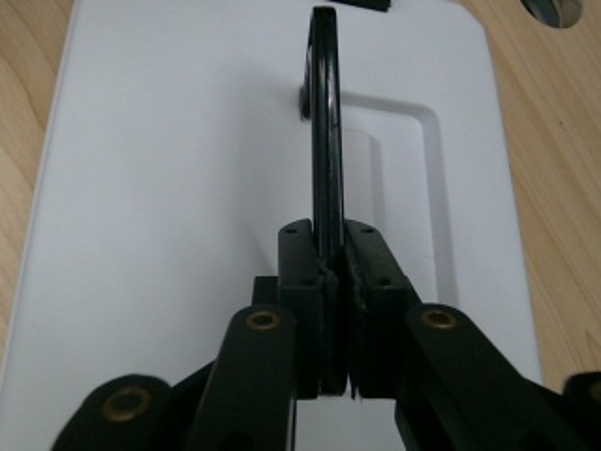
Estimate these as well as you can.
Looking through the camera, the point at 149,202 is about 136 millimetres away.
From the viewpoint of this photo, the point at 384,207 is 165 millimetres away.
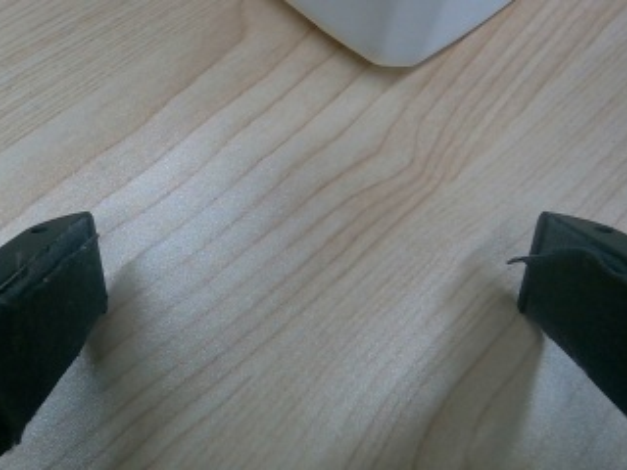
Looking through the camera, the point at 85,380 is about 108 millimetres away.
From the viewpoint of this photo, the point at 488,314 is 126 millimetres away.
